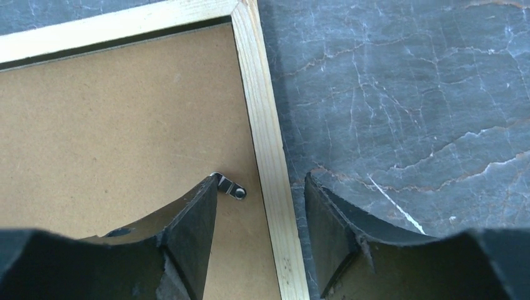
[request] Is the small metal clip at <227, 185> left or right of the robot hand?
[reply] Left.
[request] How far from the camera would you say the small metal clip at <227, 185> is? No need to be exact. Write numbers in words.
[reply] Fifteen centimetres.
